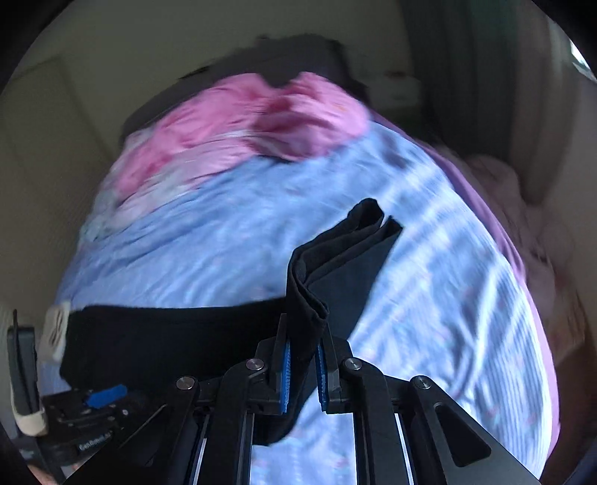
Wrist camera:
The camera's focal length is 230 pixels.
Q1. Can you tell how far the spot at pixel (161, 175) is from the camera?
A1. It's 59.8 cm away.

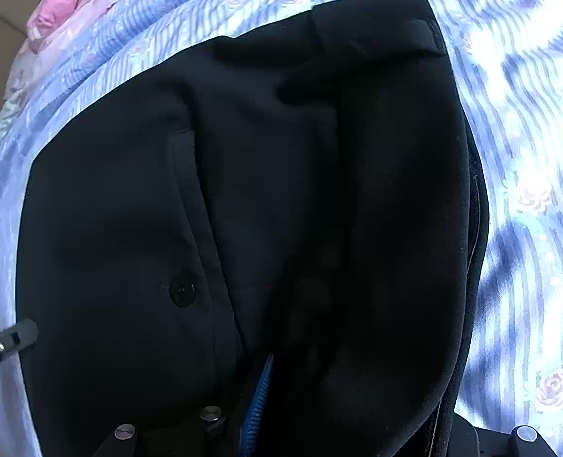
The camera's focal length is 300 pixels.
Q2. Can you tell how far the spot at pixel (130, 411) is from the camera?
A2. It's 10.1 cm away.

